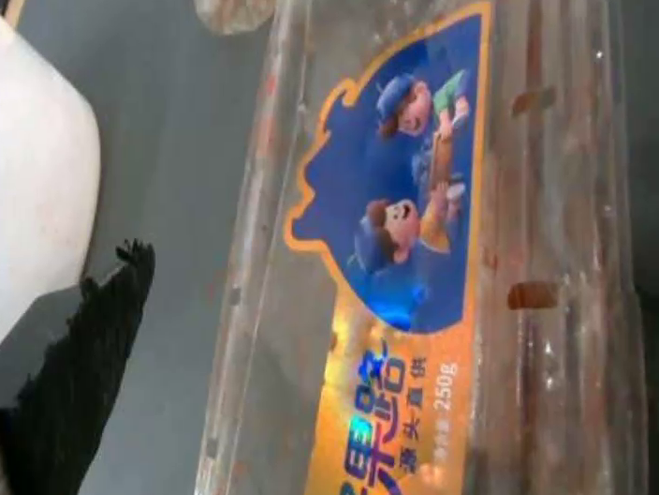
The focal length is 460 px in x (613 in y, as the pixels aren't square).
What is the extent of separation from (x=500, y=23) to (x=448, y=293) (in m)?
0.052

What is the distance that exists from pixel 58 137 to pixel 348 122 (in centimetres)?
21.1

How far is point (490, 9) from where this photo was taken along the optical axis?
115 millimetres

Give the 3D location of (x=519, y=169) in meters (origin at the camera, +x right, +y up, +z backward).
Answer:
(0.040, 0.012, -0.099)

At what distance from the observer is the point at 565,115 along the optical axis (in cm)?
9.7

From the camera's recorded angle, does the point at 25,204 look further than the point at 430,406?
Yes

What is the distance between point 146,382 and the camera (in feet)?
0.684

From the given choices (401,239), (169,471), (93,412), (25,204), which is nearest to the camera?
(93,412)

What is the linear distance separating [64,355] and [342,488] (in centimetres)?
5.9

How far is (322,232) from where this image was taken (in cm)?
12.1

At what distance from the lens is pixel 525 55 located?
4.17 inches

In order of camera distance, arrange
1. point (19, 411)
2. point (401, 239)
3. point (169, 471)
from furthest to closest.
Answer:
point (169, 471)
point (401, 239)
point (19, 411)

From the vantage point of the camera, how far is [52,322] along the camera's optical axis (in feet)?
0.266

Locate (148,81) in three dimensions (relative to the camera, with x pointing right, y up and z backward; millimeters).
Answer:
(-113, 77, -278)

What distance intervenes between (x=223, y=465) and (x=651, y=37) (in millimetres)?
141

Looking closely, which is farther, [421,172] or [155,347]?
[155,347]

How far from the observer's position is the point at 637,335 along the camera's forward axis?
0.306 feet

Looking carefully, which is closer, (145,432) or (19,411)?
(19,411)

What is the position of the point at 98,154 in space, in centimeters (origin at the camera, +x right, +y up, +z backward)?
(-15.0, 4.5, -28.8)

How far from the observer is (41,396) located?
0.071m

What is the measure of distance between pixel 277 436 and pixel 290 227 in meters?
0.042

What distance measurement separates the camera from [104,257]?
0.258 m

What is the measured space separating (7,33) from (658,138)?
312 mm
